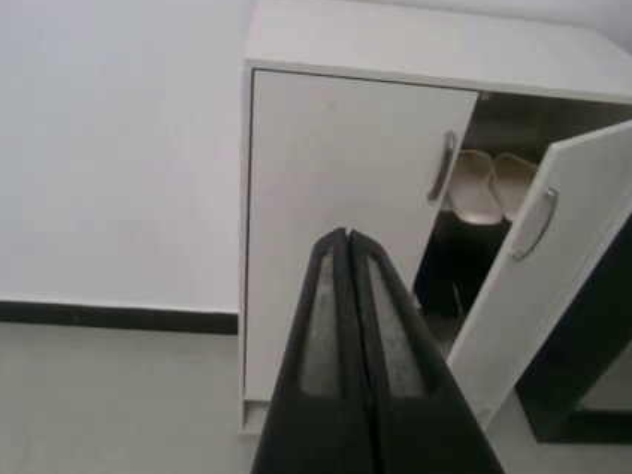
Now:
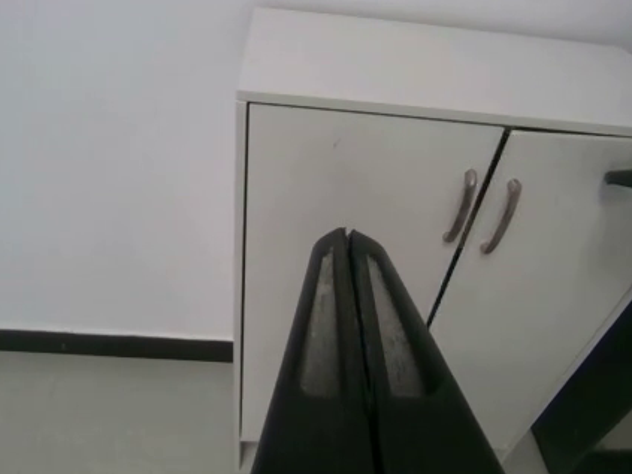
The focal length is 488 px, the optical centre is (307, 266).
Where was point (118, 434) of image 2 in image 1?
[129, 398]
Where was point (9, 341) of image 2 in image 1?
[25, 313]
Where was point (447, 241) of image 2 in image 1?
[431, 199]
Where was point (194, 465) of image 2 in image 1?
[201, 427]
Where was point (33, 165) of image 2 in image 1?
[53, 141]
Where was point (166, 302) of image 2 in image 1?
[174, 275]
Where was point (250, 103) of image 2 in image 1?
[255, 70]
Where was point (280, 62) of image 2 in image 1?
[282, 36]
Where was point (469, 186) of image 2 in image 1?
[449, 147]
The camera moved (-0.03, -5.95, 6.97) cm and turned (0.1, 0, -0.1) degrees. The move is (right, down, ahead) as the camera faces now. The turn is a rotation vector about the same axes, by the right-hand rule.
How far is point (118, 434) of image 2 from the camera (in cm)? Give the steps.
Match in image 1: (129, 398)
Lens distortion: small
With the camera's turn undone = (129, 398) rotated by (-0.1, 0, 0.1) degrees = (129, 399)
Shift in y = 399 - 434 = -35 px
Pixels from centre = 399 - 266 = 133 px
Depth = (focal length * move down - pixels from centre * move ahead) / shift = (488 * (-5.95) - 133 * 6.97) / (-35) = (-2903.6 - 927.01) / (-35) = -3830.61 / (-35) = 109.4 cm
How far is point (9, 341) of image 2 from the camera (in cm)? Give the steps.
Match in image 1: (25, 313)
Lens distortion: small
With the camera's turn undone = (25, 313) rotated by (-0.1, 0, 0.1) degrees = (25, 313)
Shift in y = 313 - 341 = -28 px
Pixels from centre = 313 - 266 = 47 px
Depth = (focal length * move down - pixels from centre * move ahead) / shift = (488 * (-5.95) - 47 * 6.97) / (-28) = (-2903.6 - 327.59) / (-28) = -3231.19 / (-28) = 115.4 cm
